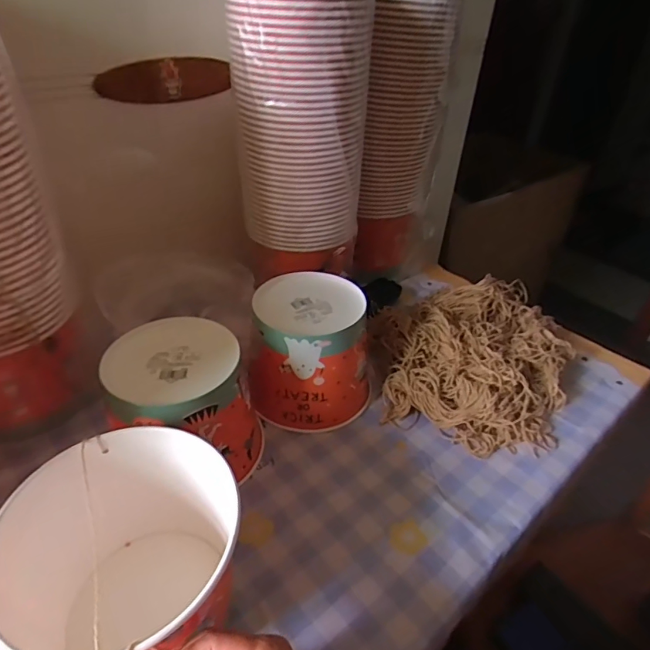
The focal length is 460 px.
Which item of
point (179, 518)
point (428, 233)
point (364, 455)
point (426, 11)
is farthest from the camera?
point (428, 233)

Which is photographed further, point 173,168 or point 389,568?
point 173,168

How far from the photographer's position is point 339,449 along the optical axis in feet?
1.75

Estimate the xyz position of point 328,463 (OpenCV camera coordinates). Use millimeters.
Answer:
(4, 155, 517)

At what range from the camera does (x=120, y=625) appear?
1.386ft

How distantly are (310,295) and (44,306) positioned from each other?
0.28 m

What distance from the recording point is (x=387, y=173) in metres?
0.70

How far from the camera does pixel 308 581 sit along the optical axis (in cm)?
41.7

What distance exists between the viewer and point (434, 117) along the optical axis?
0.67 meters

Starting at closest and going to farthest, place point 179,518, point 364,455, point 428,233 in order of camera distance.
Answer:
point 179,518, point 364,455, point 428,233

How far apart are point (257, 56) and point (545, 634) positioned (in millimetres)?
796

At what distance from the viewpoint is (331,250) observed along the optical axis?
66.8cm

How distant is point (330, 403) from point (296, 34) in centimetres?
39.9

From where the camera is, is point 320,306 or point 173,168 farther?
point 173,168

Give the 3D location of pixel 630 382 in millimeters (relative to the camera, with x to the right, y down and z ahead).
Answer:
(433, 82, 655)

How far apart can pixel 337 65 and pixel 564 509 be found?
2.817 ft

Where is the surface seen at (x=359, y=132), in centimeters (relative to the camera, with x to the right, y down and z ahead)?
(4.4, -24.9, 59.8)

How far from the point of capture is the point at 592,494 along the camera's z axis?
2.841 ft

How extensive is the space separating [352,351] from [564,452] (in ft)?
0.92

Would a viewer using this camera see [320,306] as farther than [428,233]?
No

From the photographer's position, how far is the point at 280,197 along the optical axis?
0.60m

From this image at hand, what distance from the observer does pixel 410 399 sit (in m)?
0.57

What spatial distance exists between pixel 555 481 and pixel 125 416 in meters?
0.46
